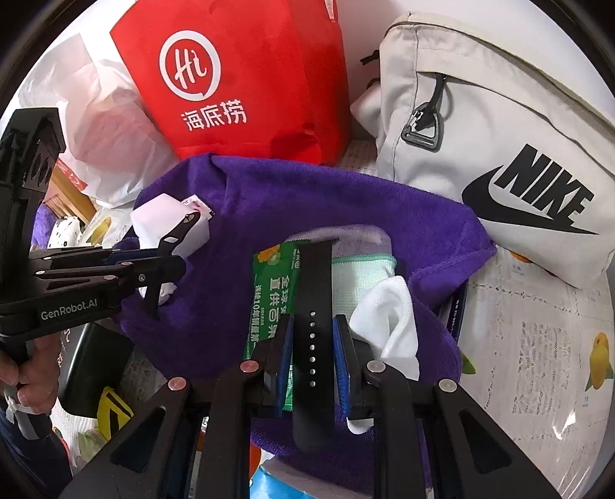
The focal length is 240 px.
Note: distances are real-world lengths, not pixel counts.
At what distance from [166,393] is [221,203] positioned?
0.225 meters

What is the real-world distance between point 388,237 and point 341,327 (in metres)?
0.104

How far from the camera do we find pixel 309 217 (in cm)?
21.3

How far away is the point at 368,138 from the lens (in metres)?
0.273

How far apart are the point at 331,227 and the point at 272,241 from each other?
0.177 ft

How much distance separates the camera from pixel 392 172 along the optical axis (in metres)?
0.191

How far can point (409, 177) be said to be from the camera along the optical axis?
0.584 feet

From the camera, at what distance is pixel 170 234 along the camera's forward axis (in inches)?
6.37

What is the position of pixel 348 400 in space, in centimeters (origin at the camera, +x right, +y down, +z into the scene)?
(1.2, 4.5, 6.6)

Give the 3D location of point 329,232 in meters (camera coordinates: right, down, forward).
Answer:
(0.014, -0.024, 0.191)

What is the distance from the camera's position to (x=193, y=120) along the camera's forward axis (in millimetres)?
209

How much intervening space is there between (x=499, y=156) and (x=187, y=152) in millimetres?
347

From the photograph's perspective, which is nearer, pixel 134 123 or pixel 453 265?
pixel 453 265

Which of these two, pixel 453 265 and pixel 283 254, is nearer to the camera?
pixel 453 265

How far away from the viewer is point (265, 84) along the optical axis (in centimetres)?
15.5

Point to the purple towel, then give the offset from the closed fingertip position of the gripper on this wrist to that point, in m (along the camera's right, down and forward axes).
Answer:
(346, 215), offset (0.029, -0.077, 0.076)

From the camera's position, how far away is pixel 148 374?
0.533ft
